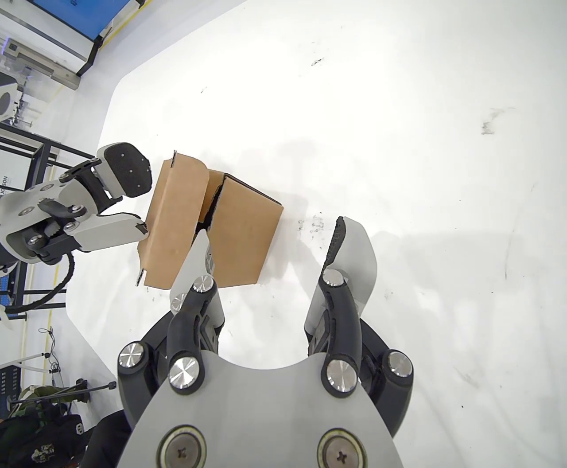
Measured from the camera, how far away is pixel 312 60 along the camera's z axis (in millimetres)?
212

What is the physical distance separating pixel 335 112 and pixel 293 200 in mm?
89

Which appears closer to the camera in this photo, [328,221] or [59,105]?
[328,221]

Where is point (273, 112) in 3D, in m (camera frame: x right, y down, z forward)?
(0.005, -0.123, 0.230)

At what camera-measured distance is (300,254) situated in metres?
0.188

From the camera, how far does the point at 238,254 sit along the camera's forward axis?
0.590ft

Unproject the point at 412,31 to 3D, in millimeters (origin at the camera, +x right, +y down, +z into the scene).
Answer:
(123, -163, 161)

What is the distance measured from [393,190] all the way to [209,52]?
34.1 cm

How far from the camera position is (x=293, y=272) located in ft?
0.618

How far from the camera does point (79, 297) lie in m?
0.433

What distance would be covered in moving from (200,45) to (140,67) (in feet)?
0.693

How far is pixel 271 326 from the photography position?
0.191m

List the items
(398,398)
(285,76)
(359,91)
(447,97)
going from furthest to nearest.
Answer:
(285,76)
(359,91)
(447,97)
(398,398)

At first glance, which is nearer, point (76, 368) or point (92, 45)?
point (76, 368)

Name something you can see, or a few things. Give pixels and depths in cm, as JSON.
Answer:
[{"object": "carton", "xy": [241, 231], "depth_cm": 17.5}]

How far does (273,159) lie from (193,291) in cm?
16.9

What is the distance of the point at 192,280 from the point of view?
9.2cm

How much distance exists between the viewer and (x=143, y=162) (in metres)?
0.234
